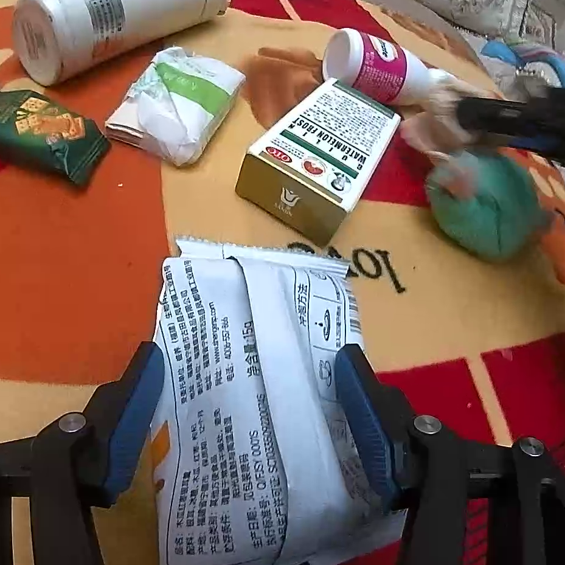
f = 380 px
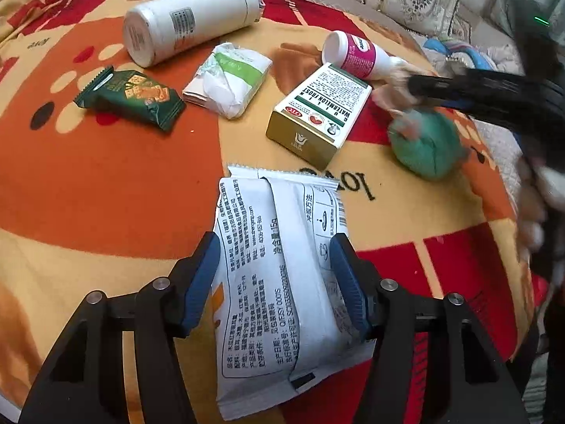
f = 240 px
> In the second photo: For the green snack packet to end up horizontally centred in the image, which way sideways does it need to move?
right
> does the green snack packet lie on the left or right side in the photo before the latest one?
left
